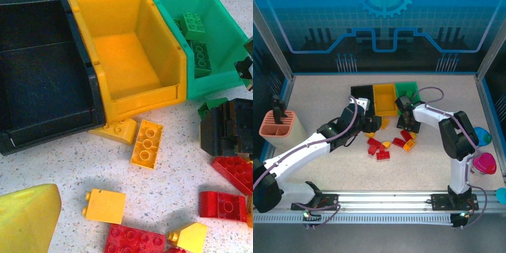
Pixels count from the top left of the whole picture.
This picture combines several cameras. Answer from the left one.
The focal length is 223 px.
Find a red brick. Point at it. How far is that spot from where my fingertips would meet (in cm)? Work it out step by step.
Where the fingertips would meet: at (155, 197), depth: about 9.3 cm
Red brick: at (237, 173), depth: about 30.2 cm
Ahead = object depth - fingertip depth = 30.2 - 9.3 = 20.9 cm
Right of the fingertips: about 11.6 cm
Down from the fingertips: about 4.5 cm
Straight-line distance = sqrt(ahead^2 + right^2 + down^2) = sqrt(20.9^2 + 11.6^2 + 4.5^2) = 24.3 cm
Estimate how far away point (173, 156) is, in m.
0.316
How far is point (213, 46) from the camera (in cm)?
40.4
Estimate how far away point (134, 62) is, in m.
0.369
